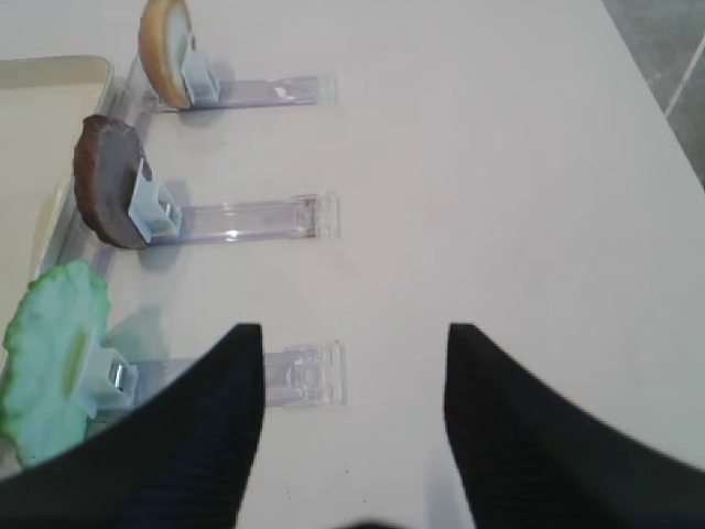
Input: Give the 3D distance separating pixel (658, 274) and pixel (683, 327).
Output: Around 3.9 cm.
Input: In three-dimensional space, how far apart are pixel (101, 93) and pixel (371, 68)?
Output: Around 24.1 cm.
Input: Which is the far one, pixel (101, 93) or pixel (658, 274)?
Output: Pixel (101, 93).
